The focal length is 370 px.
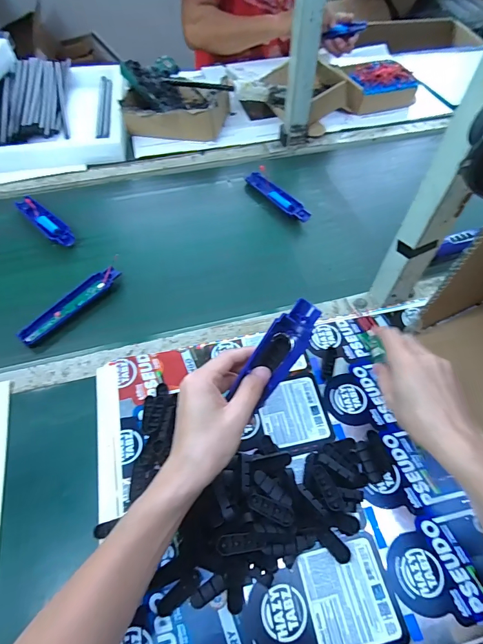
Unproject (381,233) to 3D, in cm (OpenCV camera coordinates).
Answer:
(25.5, -16.1, 66.3)

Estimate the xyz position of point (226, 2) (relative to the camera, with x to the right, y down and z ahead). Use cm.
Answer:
(-4.1, -86.1, 98.0)

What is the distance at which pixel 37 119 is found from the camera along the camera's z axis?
0.787 metres

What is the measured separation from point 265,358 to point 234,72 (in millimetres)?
823

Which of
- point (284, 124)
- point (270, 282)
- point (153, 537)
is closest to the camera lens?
point (153, 537)

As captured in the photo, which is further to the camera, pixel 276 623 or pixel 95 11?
pixel 95 11

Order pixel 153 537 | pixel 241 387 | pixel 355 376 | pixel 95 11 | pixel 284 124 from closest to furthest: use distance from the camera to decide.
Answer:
pixel 153 537 → pixel 241 387 → pixel 355 376 → pixel 284 124 → pixel 95 11

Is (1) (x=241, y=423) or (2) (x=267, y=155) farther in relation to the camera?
(2) (x=267, y=155)

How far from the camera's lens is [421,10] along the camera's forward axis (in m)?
2.009

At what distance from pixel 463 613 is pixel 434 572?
0.036 meters

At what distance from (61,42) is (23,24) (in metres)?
0.161

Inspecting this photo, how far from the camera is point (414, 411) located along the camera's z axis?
0.361m

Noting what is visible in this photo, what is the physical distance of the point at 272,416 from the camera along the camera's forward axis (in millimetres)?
467

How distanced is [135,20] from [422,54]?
1.584 m

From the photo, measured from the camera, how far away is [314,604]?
36.1 cm

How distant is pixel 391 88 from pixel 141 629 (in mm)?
1074

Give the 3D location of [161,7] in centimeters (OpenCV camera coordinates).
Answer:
(-41.9, -164.4, 190.4)

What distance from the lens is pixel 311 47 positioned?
65.3 centimetres

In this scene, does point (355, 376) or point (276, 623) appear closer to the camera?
point (276, 623)

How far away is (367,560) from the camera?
38.1 cm

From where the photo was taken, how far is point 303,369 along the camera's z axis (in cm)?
50.4

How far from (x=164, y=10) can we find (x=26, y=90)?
5.077 feet

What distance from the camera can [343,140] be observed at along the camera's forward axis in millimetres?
843
